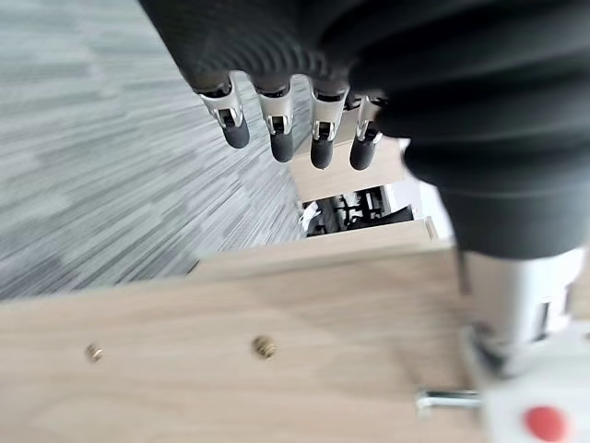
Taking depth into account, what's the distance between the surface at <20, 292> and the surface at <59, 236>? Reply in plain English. Just about 14.6 centimetres.
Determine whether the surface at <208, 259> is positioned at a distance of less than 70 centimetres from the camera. no
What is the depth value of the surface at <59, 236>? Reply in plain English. Roughly 69.6 centimetres.
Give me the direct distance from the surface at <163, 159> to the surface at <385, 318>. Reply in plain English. Looks like 110.6 centimetres.
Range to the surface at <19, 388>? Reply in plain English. Roughly 14.0 centimetres.
